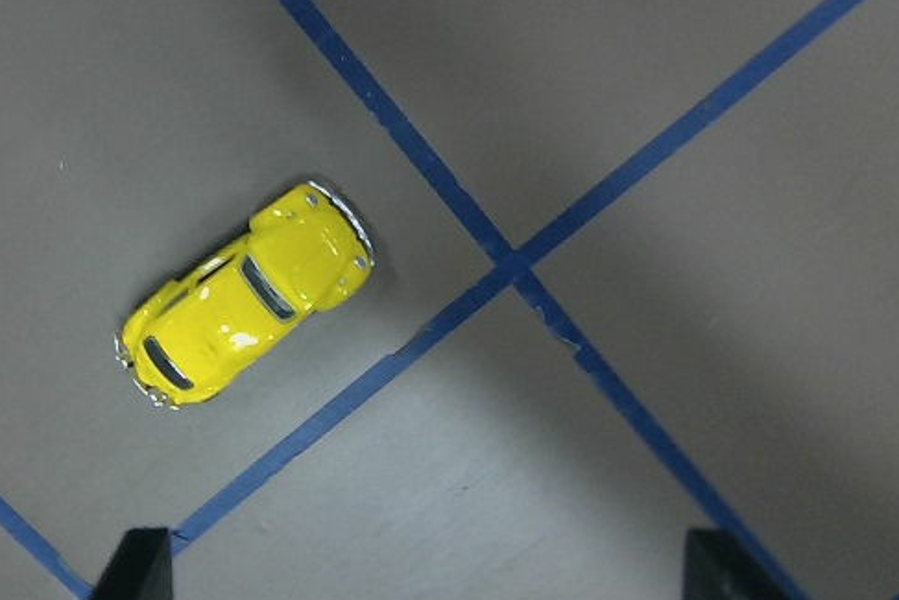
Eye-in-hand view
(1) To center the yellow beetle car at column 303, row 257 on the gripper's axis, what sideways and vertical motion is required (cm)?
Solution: left 3.4 cm, up 3.3 cm
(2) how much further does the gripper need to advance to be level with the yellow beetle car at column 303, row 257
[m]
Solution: 0.173 m
